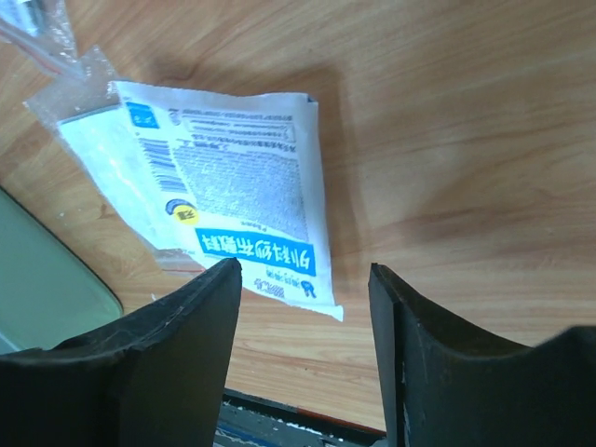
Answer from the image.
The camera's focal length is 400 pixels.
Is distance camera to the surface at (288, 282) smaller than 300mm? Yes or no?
yes

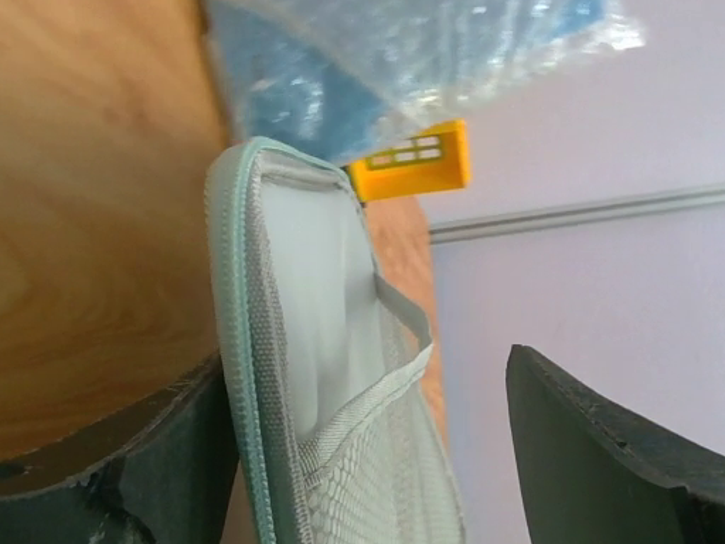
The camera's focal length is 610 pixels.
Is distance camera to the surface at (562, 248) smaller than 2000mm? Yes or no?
yes

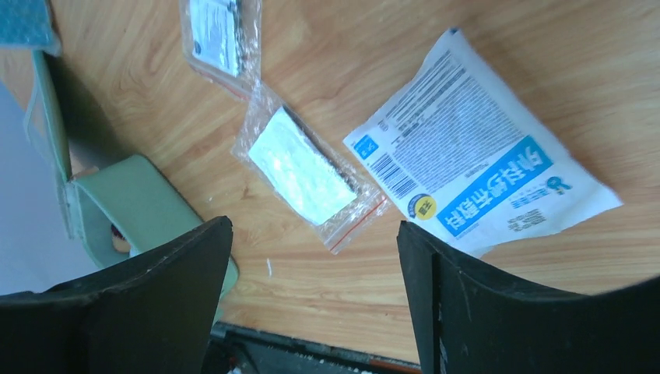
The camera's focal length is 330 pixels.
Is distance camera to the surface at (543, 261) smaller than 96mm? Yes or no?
no

